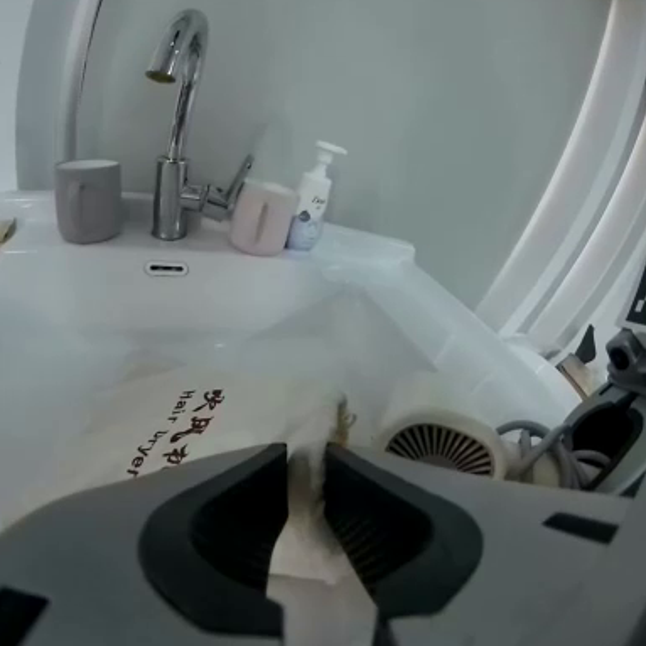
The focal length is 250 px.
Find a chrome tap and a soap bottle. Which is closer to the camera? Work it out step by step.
Chrome tap: at (183, 112), depth: about 22.7 cm
Soap bottle: at (311, 198), depth: about 35.4 cm
Depths: 22.7 < 35.4
Answer: chrome tap
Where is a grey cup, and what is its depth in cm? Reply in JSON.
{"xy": [90, 198], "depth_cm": 22.1}
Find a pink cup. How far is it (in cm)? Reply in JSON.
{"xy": [260, 216], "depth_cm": 31.1}
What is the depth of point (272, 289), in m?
0.378
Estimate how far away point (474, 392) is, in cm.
28.3
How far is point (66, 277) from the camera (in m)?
0.253
